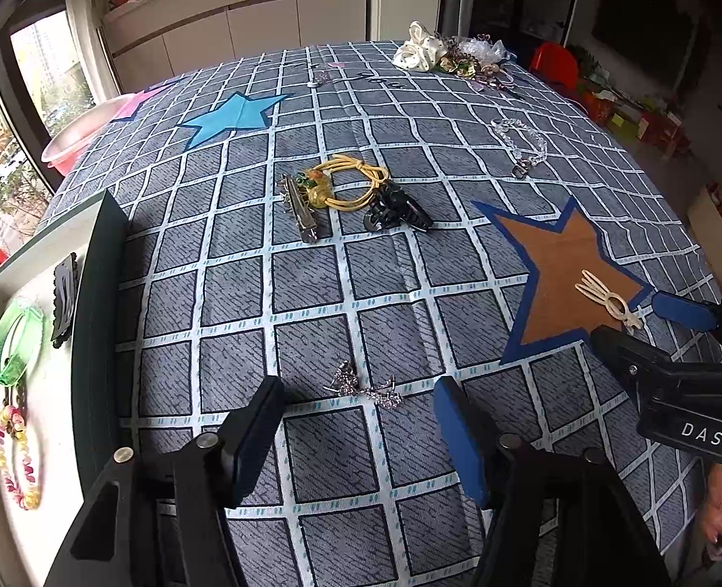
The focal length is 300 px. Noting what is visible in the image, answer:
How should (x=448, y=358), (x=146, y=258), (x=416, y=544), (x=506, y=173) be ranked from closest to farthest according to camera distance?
(x=416, y=544) → (x=448, y=358) → (x=146, y=258) → (x=506, y=173)

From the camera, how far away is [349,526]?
0.305 ft

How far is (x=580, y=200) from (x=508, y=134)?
0.313 ft

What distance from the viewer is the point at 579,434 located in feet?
0.354

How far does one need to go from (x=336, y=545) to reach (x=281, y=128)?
28.1cm

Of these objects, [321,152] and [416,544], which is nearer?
[416,544]

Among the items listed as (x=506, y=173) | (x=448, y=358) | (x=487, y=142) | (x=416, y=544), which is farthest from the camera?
(x=487, y=142)

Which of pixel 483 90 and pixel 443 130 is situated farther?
pixel 483 90

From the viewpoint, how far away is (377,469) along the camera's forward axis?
0.106 metres

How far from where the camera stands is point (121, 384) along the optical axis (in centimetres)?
11.8

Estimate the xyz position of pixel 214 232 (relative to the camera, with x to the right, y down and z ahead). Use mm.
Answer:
(-89, -38, 167)

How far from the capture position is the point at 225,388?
121 millimetres

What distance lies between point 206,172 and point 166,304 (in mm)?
116

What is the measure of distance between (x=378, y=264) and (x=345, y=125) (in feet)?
0.480

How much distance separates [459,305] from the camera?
143 millimetres

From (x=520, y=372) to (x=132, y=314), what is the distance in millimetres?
210

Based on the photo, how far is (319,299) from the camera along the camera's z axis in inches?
5.61

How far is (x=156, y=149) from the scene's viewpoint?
229 millimetres

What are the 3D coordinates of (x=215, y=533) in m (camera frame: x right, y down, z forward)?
(-0.029, 0.048, 0.041)

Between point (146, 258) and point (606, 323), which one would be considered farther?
point (146, 258)

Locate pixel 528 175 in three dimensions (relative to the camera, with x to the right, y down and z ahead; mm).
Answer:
(135, -96, 203)

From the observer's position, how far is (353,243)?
0.532 ft

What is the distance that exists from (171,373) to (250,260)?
0.237 ft
